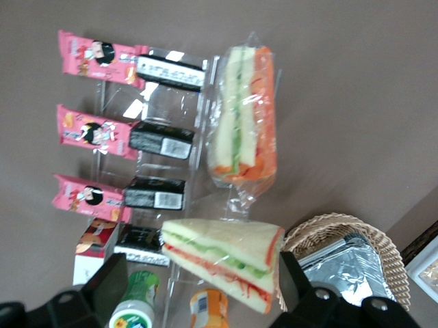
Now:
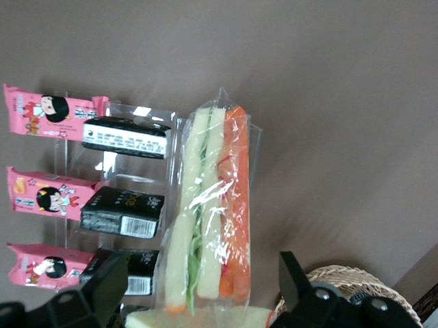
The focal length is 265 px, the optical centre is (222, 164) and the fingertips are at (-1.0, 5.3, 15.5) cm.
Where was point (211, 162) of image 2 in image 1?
[245, 82]
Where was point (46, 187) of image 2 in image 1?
[90, 123]
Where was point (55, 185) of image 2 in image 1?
[99, 121]
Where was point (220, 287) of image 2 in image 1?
[255, 162]
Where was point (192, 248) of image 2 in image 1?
[234, 135]
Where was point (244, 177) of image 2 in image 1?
[271, 94]
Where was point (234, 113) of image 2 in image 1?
[262, 50]
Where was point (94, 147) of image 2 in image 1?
[145, 77]
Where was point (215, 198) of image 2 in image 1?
[250, 103]
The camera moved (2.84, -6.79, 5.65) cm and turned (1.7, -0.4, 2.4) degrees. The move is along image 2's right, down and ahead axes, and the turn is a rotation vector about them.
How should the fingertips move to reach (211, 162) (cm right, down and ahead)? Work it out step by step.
In image 1: (245, 82)
Lens distortion: small
Without the rotation = (245, 82) rotated by (-1.7, 0.4, -2.4) degrees = (243, 90)
Parallax in y = 90 - 162 = -72 px
Pixels from centre = 90 - 164 = -74 px
Depth = (focal length × move down - pixels from centre × move ahead) / parallax = (265 × (-6.79) - (-74) × 5.65) / (-72) = (-1799.35 - (-418.1)) / (-72) = -1381.25 / (-72) = 19.2 cm
Right of the camera = (x - centre x) × depth / focal length = (211 - 222) × 19.2 / 265 = -0.8 cm
Down from the camera = (y - centre y) × depth / focal length = (162 - 164) × 19.2 / 265 = -0.1 cm
From the fingertips = (right, down, depth) - fingertips = (-0.8, -0.1, 19.2) - (-1.0, 5.3, 15.5) = (0.2, -5.4, 3.7) cm
If I closed now, would that point be between the fingertips? no
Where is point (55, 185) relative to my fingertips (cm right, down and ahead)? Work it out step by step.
In image 1: (99, 121)
Lens distortion: small
Without the rotation = (99, 121) rotated by (-1.7, 0.4, -2.4) degrees = (100, 134)
Parallax in y = 134 - 185 = -51 px
Pixels from centre = 134 - 164 = -30 px
Depth = (focal length × move down - pixels from centre × move ahead) / parallax = (265 × (-6.79) - (-30) × 5.65) / (-51) = (-1799.35 - (-169.5)) / (-51) = -1629.85 / (-51) = 32.0 cm
Right of the camera = (x - centre x) × depth / focal length = (55 - 222) × 32.0 / 265 = -20.2 cm
Down from the camera = (y - centre y) × depth / focal length = (185 - 164) × 32.0 / 265 = 2.5 cm
From the fingertips = (right, down, depth) - fingertips = (-20.2, 2.5, 32.0) - (-1.0, 5.3, 15.5) = (-19.2, -2.8, 16.5) cm
If I closed now, would that point be between the fingertips? no
